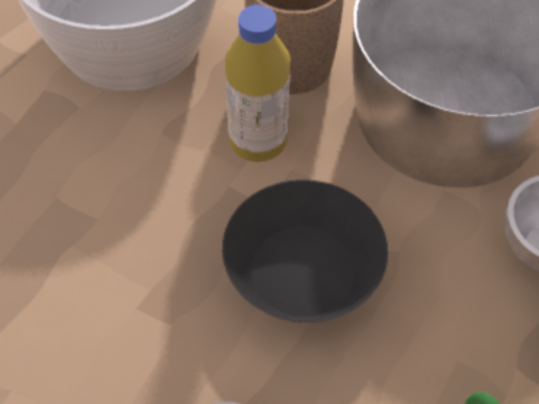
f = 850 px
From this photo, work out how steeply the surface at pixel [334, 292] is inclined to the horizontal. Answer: approx. 0 deg
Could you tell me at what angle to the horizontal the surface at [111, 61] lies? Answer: approx. 76 deg
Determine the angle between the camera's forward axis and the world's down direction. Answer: approx. 34 deg
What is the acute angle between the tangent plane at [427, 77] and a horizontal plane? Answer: approx. 0 deg
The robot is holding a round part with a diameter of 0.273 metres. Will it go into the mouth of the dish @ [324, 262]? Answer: no
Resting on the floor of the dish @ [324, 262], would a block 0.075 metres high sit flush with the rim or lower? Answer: no
